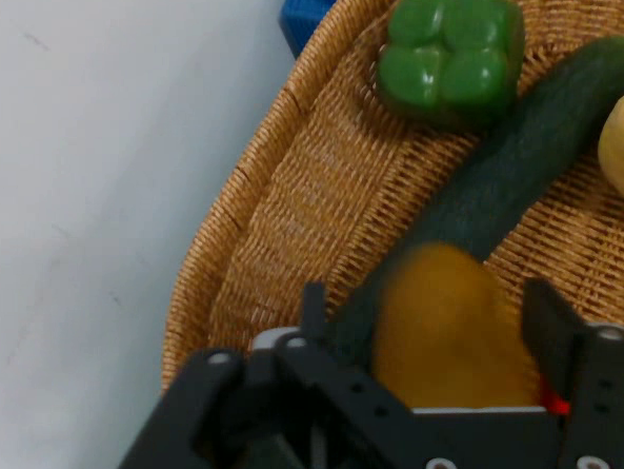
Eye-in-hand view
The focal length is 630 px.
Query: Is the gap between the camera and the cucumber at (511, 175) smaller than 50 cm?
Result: yes
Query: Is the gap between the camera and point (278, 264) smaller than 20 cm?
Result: no
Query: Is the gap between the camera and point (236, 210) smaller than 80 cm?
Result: yes
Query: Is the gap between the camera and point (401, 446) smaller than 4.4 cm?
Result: no
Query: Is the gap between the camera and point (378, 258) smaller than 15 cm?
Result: no
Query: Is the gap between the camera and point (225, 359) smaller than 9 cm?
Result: no
